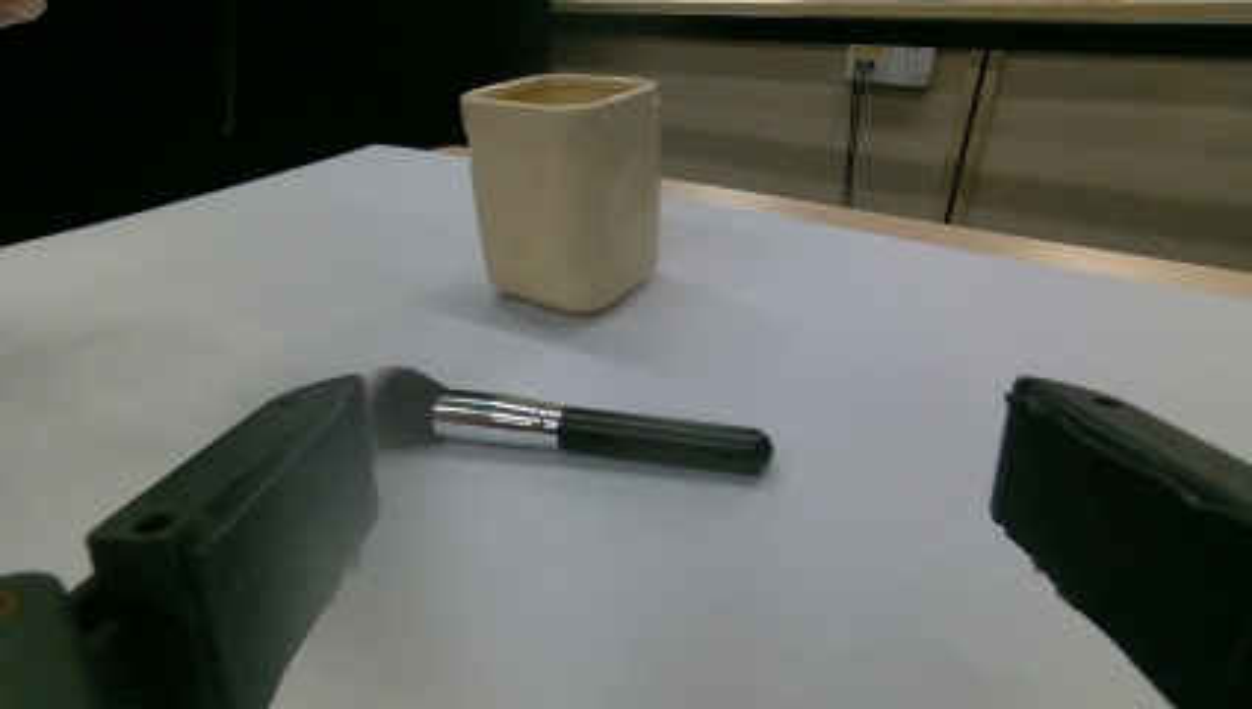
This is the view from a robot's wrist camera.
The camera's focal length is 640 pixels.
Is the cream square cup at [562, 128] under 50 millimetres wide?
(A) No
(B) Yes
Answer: (A) No
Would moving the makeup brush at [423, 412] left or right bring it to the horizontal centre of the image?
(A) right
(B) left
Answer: (A) right
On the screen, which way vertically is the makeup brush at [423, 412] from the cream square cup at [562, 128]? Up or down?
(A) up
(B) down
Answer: (B) down
